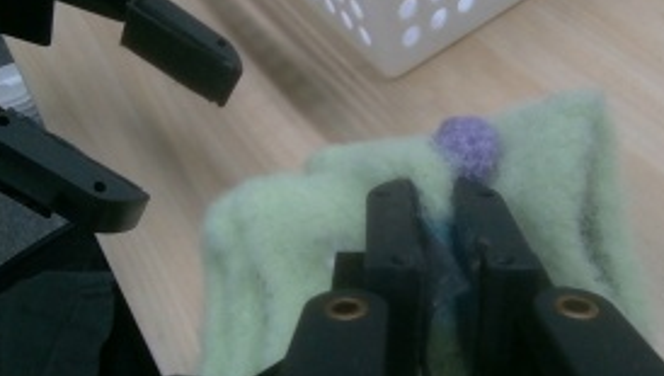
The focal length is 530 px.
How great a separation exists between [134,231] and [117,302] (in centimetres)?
8.3

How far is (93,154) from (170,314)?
0.100 m

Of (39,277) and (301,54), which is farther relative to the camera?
(39,277)

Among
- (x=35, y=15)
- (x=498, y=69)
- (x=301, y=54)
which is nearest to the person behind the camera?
(x=35, y=15)

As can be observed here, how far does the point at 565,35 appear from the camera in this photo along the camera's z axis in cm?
23.2

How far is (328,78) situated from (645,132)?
140 millimetres

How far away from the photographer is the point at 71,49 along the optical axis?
31.2 centimetres

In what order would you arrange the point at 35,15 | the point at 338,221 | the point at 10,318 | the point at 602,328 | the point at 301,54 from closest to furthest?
the point at 602,328, the point at 338,221, the point at 35,15, the point at 301,54, the point at 10,318

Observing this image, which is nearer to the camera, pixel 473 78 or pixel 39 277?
pixel 473 78

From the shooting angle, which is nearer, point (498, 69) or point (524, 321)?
point (524, 321)

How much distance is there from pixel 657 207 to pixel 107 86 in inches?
10.43

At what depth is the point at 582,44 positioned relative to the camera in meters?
0.227

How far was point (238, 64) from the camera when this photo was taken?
0.183 m

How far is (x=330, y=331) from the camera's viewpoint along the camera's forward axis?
0.063m

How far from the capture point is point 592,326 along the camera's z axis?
0.204ft

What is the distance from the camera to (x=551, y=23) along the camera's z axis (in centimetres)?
23.8

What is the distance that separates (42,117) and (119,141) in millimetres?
55

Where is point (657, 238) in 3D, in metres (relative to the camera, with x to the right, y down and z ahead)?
(0.114, 0.018, 0.174)

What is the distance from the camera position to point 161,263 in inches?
8.69

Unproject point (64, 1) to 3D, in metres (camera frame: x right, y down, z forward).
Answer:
(-0.085, -0.059, 0.175)

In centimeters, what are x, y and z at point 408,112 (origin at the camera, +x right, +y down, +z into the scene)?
(3.4, -3.3, 23.0)

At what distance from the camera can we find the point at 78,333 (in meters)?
0.299

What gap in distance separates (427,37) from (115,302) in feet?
0.704
